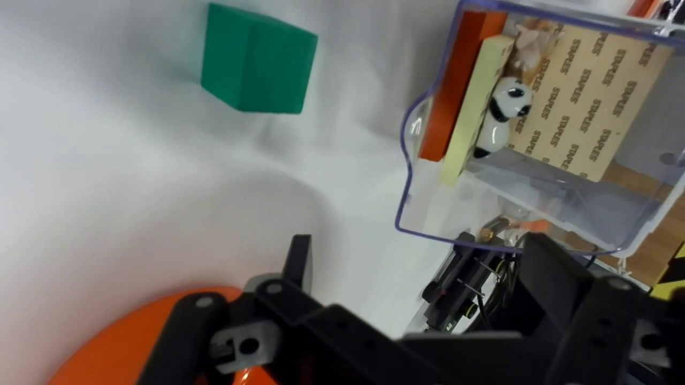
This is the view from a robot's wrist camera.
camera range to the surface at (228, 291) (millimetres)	213
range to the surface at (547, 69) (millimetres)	237
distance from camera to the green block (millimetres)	130
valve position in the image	Not found
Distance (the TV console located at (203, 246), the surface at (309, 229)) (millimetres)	Not in the image
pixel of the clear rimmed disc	Clear rimmed disc not visible
